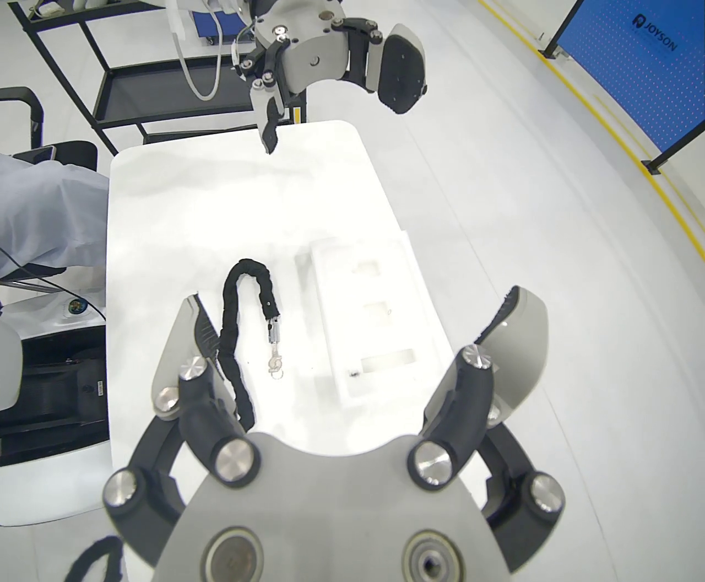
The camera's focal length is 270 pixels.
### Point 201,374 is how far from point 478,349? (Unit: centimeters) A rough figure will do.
9 cm

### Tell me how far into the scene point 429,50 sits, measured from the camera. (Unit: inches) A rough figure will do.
84 in

